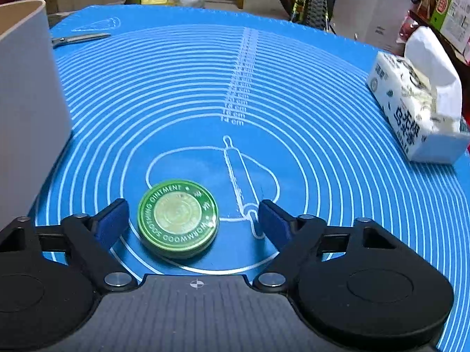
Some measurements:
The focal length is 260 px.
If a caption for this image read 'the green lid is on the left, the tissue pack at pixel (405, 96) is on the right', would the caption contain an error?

no

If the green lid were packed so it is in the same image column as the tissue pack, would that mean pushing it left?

no

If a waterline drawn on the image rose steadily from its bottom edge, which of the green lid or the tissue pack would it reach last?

the tissue pack

